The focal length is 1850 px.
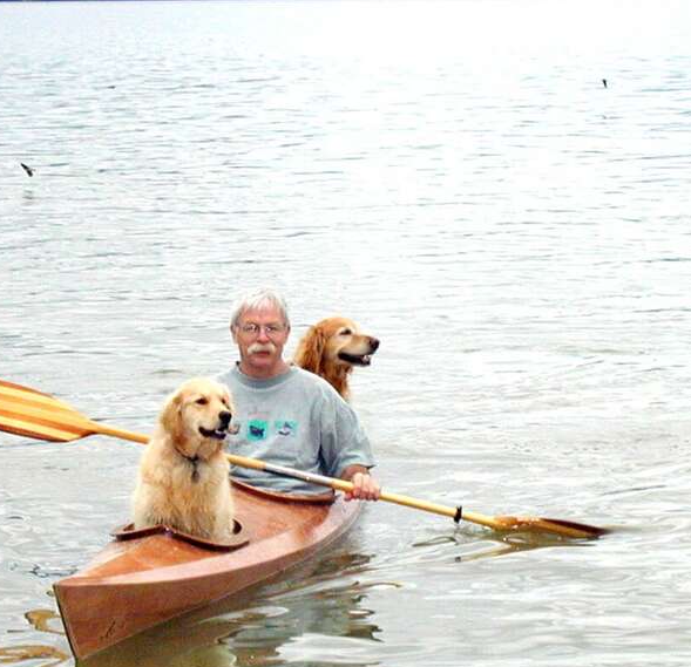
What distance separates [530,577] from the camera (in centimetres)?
1066

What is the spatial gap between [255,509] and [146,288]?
35.4 feet

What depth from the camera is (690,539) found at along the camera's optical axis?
11219mm

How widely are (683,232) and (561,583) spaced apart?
1572 cm

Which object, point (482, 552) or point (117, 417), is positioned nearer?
point (482, 552)

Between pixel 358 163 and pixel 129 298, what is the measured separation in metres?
17.3

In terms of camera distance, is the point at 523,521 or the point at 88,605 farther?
the point at 523,521

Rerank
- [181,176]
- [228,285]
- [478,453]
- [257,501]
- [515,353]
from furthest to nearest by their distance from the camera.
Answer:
[181,176]
[228,285]
[515,353]
[478,453]
[257,501]

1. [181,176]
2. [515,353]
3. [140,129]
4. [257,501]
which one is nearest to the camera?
[257,501]

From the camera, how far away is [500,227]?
26678mm

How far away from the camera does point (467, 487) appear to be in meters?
12.7

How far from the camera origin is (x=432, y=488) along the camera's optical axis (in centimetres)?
1272

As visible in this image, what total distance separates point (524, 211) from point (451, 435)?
1522cm

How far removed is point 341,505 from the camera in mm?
11047

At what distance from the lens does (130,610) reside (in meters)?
9.05

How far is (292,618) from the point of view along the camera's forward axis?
983cm

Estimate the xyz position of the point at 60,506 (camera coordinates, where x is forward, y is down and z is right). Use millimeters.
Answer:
(12223, 1147, -1883)

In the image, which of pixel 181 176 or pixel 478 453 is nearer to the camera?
pixel 478 453

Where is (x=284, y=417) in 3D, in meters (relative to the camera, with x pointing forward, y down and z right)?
(10.53, 0.48, -0.35)

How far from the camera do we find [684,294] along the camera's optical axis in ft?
66.4

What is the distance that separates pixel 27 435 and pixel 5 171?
2430 cm

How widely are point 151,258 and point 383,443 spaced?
33.2ft

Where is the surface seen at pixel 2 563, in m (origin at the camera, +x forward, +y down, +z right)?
(10.90, 1.35, -2.02)
